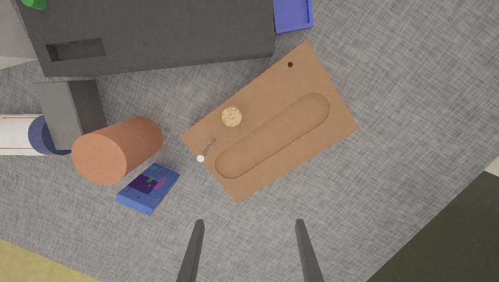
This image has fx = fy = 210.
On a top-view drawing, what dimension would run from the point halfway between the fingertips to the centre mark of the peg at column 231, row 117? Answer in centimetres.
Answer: 5
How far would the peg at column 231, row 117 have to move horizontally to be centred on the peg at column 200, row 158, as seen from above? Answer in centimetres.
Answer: 3
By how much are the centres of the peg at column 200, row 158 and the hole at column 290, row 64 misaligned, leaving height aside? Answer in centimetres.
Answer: 11
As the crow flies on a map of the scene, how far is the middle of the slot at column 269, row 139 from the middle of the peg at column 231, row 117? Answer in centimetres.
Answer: 4
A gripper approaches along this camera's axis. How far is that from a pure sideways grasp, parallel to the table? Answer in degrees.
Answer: 72
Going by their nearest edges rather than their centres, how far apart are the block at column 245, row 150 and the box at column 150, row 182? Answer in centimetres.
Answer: 5
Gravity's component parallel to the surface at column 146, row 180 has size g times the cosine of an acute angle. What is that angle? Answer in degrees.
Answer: 0
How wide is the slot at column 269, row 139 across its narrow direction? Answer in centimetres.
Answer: 3
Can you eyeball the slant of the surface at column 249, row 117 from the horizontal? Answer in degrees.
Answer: 0
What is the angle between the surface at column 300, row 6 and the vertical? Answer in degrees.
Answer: 90
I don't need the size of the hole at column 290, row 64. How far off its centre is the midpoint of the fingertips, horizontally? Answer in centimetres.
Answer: 9
